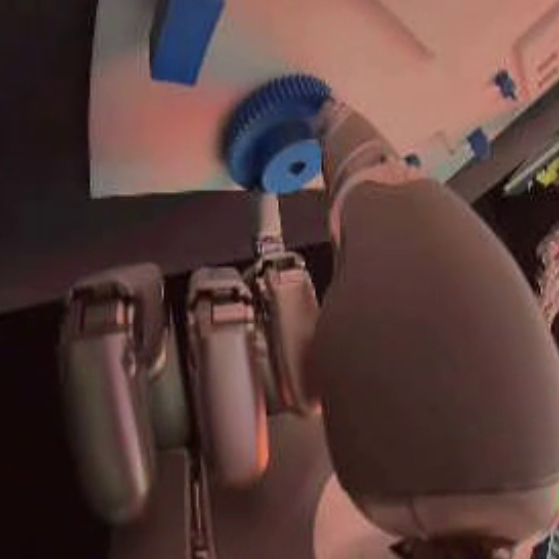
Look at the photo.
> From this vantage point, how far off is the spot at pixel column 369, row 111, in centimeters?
Estimated at 14.4 cm.
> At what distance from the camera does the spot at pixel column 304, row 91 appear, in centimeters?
Roughly 10.6 cm.
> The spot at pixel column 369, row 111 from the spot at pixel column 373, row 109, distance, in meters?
approx 0.003 m
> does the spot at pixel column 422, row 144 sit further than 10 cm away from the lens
yes
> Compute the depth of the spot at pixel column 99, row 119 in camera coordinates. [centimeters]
8.8 cm.
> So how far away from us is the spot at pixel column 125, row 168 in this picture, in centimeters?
Somewhere near 11.5 cm.
